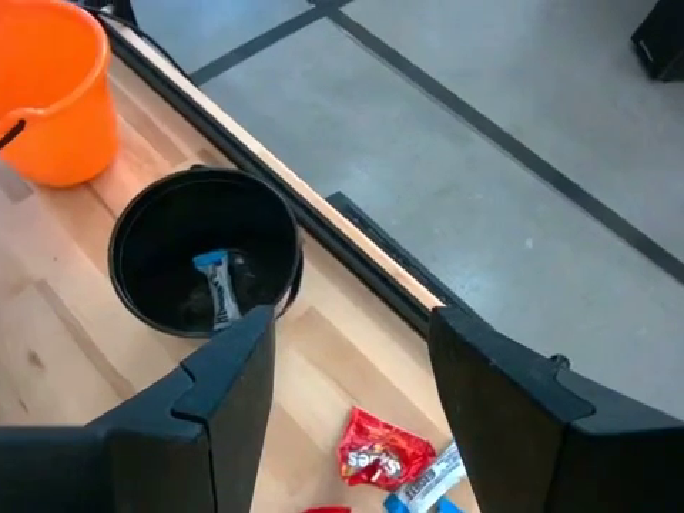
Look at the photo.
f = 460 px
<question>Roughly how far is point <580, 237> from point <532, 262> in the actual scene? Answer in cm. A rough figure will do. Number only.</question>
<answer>21</answer>
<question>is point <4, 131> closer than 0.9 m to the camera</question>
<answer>Yes.</answer>
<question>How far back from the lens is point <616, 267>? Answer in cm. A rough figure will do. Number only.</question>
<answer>151</answer>
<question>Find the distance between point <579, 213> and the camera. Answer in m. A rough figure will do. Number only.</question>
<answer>1.59</answer>
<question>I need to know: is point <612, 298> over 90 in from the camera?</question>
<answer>No.</answer>
